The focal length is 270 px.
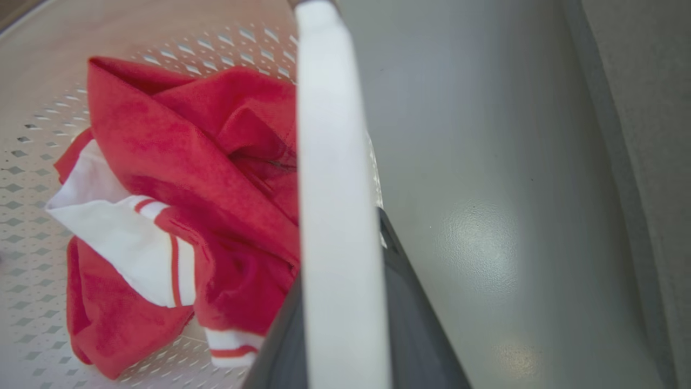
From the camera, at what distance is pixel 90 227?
0.138m

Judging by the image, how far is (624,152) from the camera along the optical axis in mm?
165

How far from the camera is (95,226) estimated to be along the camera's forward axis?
0.452 feet

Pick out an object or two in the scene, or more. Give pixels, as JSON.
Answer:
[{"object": "white bar", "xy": [334, 189]}]

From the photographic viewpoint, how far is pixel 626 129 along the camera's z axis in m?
0.161

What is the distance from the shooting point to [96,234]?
0.138m

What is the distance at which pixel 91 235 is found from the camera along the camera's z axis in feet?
0.455

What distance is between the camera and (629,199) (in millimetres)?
166

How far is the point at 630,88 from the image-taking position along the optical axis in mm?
155
